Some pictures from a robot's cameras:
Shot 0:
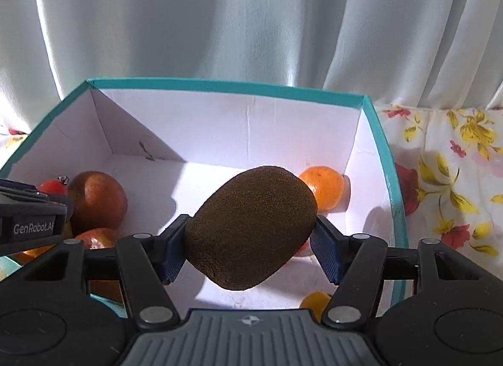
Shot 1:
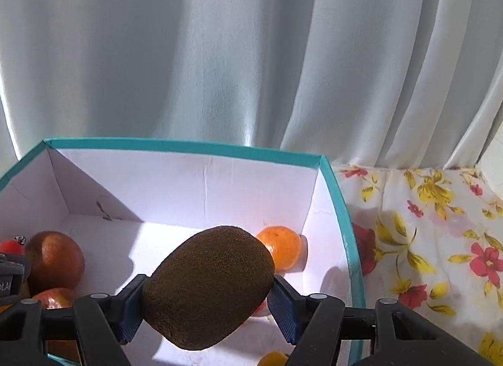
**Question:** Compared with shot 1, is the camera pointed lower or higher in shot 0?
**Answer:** Lower

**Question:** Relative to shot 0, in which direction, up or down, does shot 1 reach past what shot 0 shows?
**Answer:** Up

